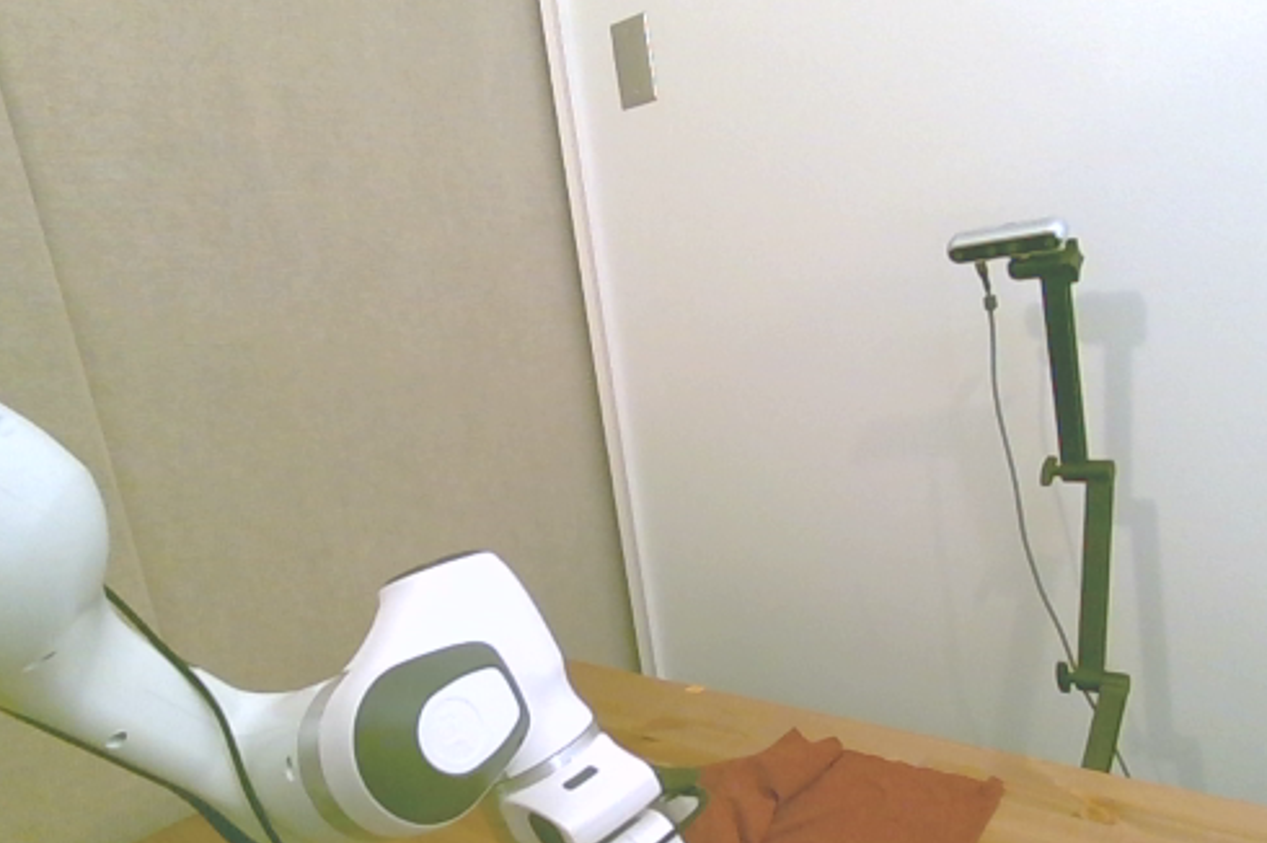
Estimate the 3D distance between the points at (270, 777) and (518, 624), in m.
0.153
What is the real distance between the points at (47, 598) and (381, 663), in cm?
15.9
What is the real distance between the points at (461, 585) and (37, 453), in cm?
22.4
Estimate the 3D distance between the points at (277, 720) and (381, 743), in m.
0.091
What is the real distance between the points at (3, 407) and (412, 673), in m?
0.211
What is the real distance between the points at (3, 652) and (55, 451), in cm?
8.3
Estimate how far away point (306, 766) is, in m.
0.512
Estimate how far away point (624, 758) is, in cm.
58.7
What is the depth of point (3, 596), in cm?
38.5
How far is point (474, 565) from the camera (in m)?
0.586
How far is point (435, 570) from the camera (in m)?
0.573
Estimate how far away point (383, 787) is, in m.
0.492
